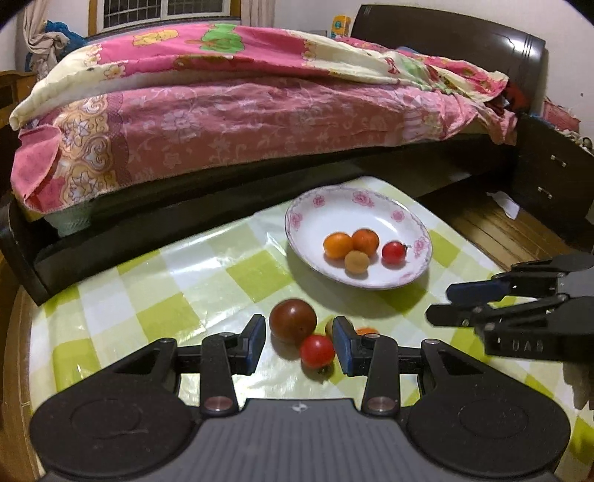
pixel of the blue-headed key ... Not visible
small red tomato pixel ... column 316, row 350
the dark brown-red tomato range from camera ... 22.2 centimetres
